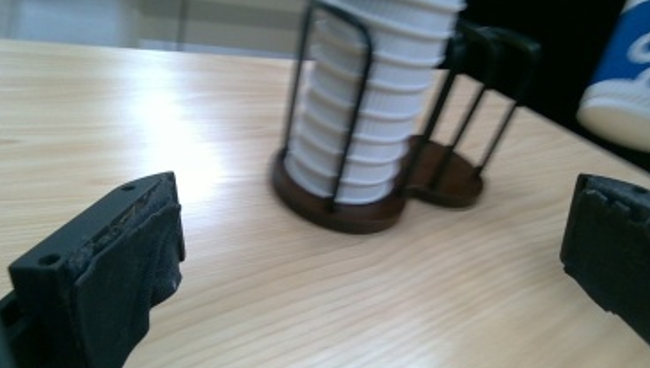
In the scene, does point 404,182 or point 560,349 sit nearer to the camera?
point 560,349

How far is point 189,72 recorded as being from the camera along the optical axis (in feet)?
1.361

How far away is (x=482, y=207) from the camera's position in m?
0.328

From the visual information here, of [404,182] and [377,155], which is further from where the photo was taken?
[404,182]

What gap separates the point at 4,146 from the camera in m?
0.243

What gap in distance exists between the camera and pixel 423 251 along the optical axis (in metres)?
0.259

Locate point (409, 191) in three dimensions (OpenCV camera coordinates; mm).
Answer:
(66, 5, 298)

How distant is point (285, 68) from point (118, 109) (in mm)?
239

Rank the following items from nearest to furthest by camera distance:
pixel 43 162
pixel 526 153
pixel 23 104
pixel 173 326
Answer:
1. pixel 173 326
2. pixel 43 162
3. pixel 23 104
4. pixel 526 153

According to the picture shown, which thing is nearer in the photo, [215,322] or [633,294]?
[633,294]

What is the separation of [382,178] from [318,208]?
49 mm

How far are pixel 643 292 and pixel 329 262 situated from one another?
17.2 centimetres

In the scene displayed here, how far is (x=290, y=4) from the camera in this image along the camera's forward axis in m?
1.592

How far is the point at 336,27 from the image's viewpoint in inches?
8.31

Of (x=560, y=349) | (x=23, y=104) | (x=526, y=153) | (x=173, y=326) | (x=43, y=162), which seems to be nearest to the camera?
(x=173, y=326)

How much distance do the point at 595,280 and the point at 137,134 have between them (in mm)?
295

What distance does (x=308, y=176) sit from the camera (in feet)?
0.854

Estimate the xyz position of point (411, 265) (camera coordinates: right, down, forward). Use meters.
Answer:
(0.055, 0.052, 0.244)

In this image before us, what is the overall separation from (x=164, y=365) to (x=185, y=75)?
1.050 feet

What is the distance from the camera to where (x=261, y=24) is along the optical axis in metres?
1.582

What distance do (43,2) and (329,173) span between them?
10.117ft

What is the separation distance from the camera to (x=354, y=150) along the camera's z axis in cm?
23.8

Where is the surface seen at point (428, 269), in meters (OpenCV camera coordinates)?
(0.066, 0.054, 0.245)
